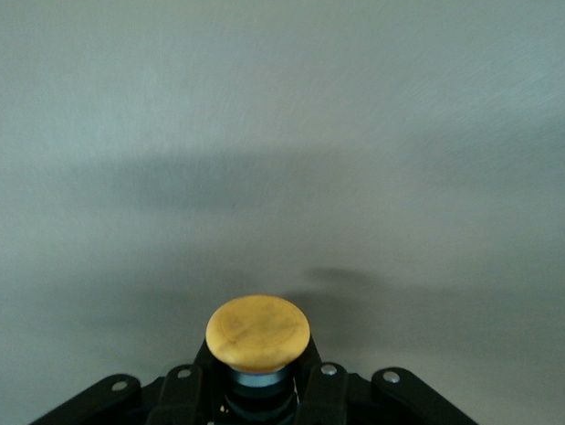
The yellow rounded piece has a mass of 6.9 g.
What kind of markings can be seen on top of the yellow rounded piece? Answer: It has faint, darker smudges and streaks across its top.
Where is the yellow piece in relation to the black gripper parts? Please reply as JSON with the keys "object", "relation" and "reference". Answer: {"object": "yellow piece", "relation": "between", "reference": "black gripper parts"}
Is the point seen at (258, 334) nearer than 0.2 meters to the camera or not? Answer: yes
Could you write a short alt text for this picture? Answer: A yellow rounded piece sits at the black gripper in front of a plain, grey, softly shadowed surface.
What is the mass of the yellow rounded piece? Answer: 6.9 g
